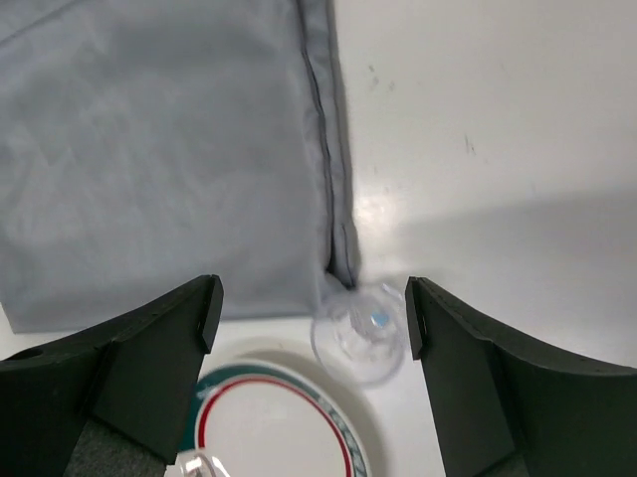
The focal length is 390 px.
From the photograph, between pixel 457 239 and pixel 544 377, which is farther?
pixel 457 239

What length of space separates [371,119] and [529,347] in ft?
0.824

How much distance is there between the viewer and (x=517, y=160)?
0.895ft

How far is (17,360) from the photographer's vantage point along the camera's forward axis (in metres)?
0.073

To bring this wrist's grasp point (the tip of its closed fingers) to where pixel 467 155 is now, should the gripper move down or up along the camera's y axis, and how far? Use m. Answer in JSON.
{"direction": "up", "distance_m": 0.078}

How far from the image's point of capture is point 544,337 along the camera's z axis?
0.913 feet

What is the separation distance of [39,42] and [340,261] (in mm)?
401

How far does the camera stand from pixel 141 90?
374 mm

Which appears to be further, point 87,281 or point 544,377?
point 87,281

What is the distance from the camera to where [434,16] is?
28.1 centimetres

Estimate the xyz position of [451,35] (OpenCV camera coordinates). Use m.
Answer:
(0.089, -0.145, 0.279)

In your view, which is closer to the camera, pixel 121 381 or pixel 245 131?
pixel 121 381

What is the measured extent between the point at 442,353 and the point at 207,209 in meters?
0.297

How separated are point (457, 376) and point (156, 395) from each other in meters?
0.078

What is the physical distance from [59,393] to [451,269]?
0.885 feet

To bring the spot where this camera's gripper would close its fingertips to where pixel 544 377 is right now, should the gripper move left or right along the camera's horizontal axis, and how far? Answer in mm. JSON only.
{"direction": "right", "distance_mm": 39}

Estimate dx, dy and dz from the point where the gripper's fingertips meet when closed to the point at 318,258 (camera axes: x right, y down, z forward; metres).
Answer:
(-0.002, 0.000, 0.166)

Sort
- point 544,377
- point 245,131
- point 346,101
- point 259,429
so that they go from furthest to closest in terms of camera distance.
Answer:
point 259,429 > point 245,131 > point 346,101 > point 544,377

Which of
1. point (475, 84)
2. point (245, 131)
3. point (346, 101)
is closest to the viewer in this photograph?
point (475, 84)

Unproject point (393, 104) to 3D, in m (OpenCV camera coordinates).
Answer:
(0.051, -0.100, 0.298)

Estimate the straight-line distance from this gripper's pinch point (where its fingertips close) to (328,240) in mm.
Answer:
164

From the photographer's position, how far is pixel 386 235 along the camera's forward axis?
1.018 ft

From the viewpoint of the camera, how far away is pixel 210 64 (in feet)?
1.134

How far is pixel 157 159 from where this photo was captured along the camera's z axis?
37.8 cm

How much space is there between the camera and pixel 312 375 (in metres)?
0.347

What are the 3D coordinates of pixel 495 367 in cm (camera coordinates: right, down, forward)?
(3.3, 2.6, 7.6)

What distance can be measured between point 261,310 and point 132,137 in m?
0.215
